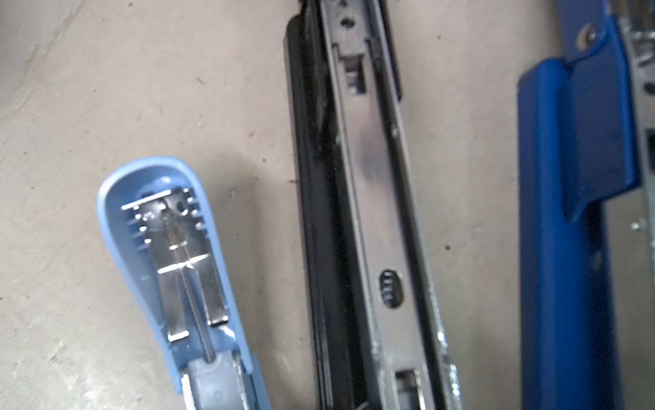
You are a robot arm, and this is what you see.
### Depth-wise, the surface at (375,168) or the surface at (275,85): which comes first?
the surface at (375,168)

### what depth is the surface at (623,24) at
around 12.4 centimetres

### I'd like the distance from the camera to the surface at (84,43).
around 14.2 centimetres

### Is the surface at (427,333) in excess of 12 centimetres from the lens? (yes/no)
no

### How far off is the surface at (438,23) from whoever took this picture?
around 15.4 centimetres

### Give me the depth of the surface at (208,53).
around 14.4 centimetres

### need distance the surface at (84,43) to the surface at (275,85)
around 7.8 centimetres

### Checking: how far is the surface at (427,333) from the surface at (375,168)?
around 4.0 centimetres

